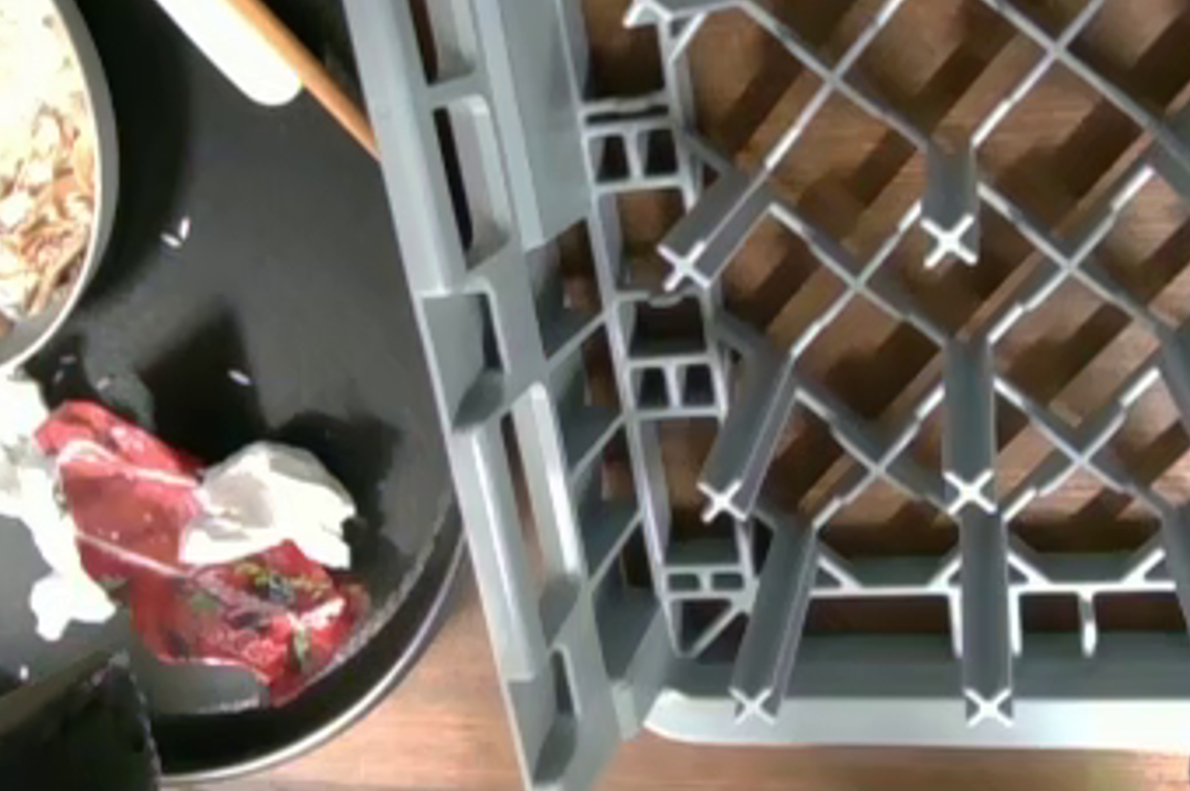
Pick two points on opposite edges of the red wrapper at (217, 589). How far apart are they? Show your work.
Physical size ~ 11.3 cm
Edges: (54, 461), (321, 671)
Apparent size = sqrt((321 - 54)**2 + (671 - 461)**2) = 340 px
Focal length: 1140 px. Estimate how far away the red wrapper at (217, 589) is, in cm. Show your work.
Depth = focal length * physical size / apparent size = 1140 * 11.3 / 340 = 37.9 cm
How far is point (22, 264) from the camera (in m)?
0.374
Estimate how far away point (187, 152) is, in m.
0.354
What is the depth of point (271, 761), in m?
0.402
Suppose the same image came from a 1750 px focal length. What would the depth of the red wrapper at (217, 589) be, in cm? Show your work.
Depth = focal length * physical size / apparent size = 1750 * 11.3 / 340 = 58.2 cm
